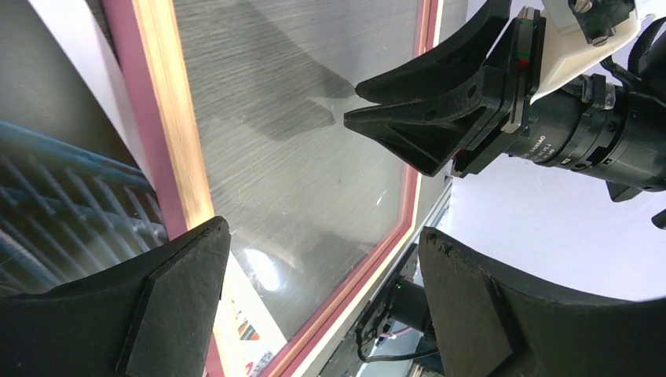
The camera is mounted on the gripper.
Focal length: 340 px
Q: Is point (236,151) located more distant from the camera compared to point (550,60)?
A: Yes.
Q: Would point (236,49) be more than 80mm from the camera in this shot?
A: Yes.
Q: Estimate the distance between the camera and point (276,225). In mm, please. No need to be exact. Digits only.
A: 244
Q: Which is farther out, point (37,158) or point (320,56)?
A: point (320,56)
Q: Estimate depth: point (448,144). In mm, please. No need to be exact. Digits only.
A: 225
